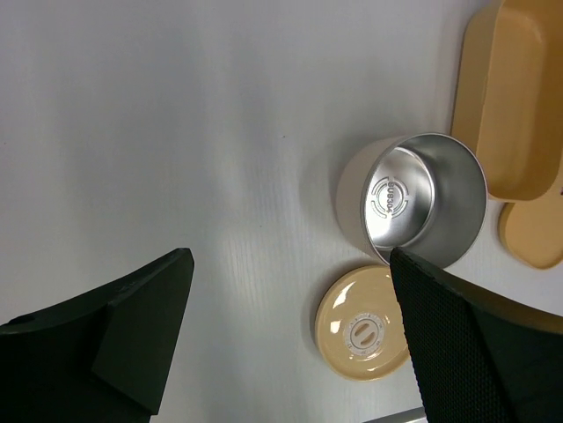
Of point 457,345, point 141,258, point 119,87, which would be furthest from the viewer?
point 141,258

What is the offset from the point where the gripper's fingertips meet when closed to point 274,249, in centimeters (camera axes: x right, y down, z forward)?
(-1.2, 1.5, 15.9)

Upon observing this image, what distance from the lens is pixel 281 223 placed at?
306 millimetres

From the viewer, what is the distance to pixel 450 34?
32.3 centimetres

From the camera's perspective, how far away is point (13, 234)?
0.838 feet

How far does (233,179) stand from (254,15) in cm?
13.4

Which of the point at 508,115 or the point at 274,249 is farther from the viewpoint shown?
the point at 508,115

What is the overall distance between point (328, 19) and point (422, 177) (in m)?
0.166

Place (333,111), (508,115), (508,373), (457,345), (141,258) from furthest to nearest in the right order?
(508,115)
(333,111)
(141,258)
(457,345)
(508,373)

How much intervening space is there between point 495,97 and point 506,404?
0.354m

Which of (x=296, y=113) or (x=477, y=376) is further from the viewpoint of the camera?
(x=296, y=113)

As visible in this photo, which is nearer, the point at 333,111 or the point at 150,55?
the point at 150,55

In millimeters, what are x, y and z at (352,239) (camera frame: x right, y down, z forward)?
(58, 24, 303)

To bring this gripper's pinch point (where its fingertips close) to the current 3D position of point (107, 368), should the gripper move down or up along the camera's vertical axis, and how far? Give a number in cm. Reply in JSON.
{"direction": "down", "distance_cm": 1.9}

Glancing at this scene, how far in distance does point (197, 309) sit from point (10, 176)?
0.174 meters

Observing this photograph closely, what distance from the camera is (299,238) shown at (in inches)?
12.30

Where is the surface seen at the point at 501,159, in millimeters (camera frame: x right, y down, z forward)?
(224, -55, 354)

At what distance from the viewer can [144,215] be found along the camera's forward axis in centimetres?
27.7

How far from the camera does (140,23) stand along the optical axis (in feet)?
0.845

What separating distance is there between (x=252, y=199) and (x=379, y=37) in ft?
0.606

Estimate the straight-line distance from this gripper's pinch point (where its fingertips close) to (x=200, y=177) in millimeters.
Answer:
159

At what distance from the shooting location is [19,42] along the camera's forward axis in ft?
0.790

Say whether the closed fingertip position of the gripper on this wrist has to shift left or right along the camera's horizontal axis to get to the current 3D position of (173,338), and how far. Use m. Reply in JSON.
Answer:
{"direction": "left", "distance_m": 0.043}

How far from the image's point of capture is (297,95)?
11.59 inches

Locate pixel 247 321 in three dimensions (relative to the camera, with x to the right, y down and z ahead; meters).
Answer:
(-0.035, 0.099, 0.311)

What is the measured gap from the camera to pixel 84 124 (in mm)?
257

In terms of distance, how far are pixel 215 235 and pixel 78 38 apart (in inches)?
7.04
